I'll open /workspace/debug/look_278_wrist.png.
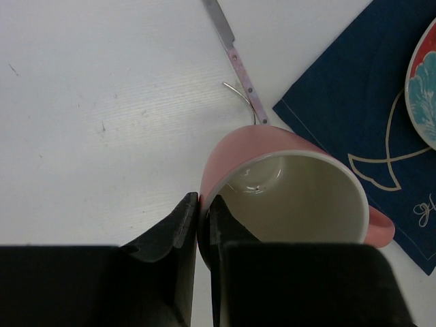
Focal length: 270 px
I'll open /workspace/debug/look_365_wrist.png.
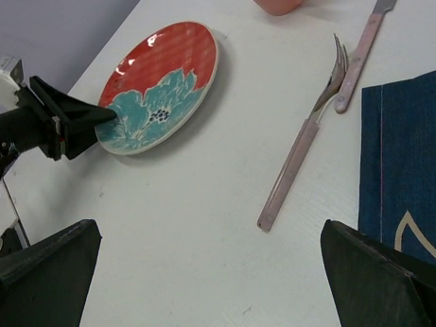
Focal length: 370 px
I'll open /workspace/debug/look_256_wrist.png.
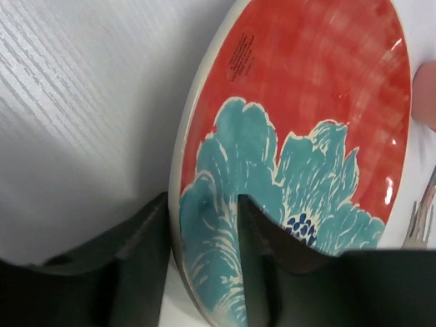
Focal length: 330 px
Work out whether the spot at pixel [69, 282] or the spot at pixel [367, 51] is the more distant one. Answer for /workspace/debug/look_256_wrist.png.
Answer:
the spot at pixel [367, 51]
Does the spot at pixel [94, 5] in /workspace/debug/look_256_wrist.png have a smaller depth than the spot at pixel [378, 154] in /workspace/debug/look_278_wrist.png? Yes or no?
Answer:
yes
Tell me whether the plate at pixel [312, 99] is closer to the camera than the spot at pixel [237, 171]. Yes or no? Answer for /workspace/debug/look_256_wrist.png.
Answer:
no
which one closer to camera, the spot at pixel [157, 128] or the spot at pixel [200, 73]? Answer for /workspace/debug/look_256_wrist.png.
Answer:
the spot at pixel [200, 73]
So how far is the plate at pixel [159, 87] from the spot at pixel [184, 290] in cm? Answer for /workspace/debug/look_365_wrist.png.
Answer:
29.0 centimetres
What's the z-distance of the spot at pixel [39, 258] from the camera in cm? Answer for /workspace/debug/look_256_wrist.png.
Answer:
11.7 centimetres
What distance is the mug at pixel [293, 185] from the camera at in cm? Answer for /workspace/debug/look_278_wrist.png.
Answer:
20.0 centimetres
